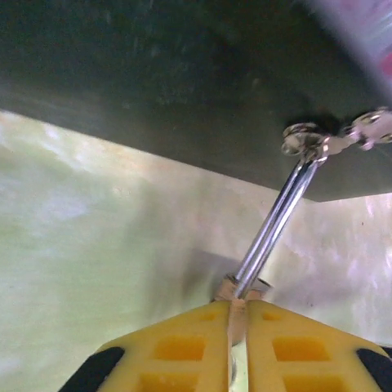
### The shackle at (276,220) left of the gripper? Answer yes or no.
no

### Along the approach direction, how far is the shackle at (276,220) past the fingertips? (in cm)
1.5 centimetres

